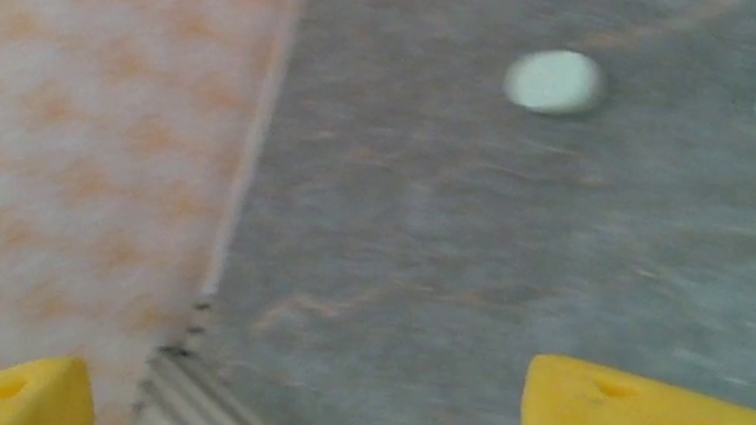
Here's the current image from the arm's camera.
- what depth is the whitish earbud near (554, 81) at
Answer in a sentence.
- The image puts the whitish earbud near (554, 81) at a depth of 17.6 in.
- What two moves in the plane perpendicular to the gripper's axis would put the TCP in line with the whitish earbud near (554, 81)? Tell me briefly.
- Go 6.8 in right and 3.3 in down.
